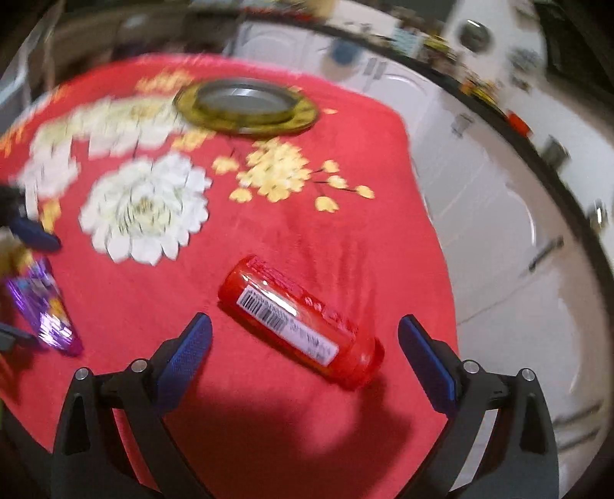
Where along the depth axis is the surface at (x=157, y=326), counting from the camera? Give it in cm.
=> 10.6
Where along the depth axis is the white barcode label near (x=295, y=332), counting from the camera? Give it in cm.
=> 10.9
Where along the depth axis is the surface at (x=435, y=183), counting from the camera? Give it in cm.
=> 97.7
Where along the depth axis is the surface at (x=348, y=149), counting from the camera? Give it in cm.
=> 24.5
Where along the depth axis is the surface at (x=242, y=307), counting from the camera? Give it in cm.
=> 11.2
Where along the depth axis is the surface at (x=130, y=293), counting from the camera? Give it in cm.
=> 10.9
